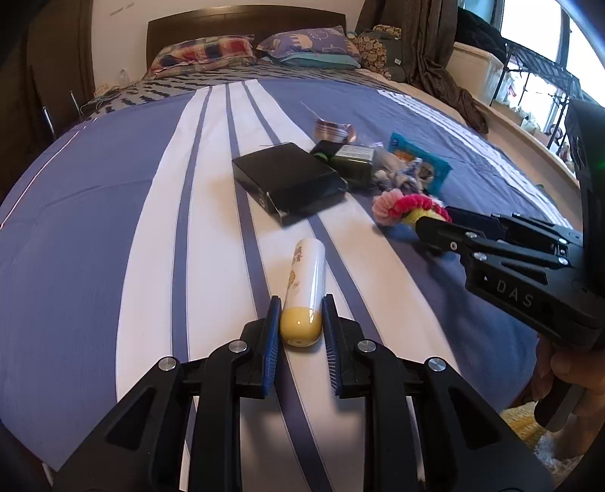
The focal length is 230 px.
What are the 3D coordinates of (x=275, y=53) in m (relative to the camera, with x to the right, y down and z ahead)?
(-0.165, -1.124, 1.031)

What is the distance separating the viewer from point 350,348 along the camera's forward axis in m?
0.076

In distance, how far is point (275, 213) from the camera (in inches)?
6.90

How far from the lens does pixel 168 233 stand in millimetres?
162

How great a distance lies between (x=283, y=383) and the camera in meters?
0.101

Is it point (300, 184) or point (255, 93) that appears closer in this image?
point (300, 184)

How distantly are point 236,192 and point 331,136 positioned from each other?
12.2 cm

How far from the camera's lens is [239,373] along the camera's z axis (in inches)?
2.58

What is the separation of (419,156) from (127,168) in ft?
1.161

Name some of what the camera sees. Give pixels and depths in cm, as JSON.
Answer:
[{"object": "yellow cap", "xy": [301, 325], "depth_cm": 9.9}, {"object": "striped bedspread", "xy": [113, 226], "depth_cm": 16.1}, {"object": "white label", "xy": [354, 153], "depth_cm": 21.5}]

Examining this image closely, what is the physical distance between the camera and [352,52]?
1.140m

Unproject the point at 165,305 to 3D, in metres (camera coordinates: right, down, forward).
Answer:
(-0.085, 0.038, 0.122)

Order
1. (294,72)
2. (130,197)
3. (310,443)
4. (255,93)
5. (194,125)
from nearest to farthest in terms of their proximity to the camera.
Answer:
(310,443)
(130,197)
(194,125)
(255,93)
(294,72)

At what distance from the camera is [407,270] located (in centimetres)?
15.4

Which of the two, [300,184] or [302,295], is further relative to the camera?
[300,184]

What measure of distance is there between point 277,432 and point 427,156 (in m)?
0.261

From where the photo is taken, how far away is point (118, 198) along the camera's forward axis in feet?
0.614

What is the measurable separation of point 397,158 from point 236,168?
6.80 inches
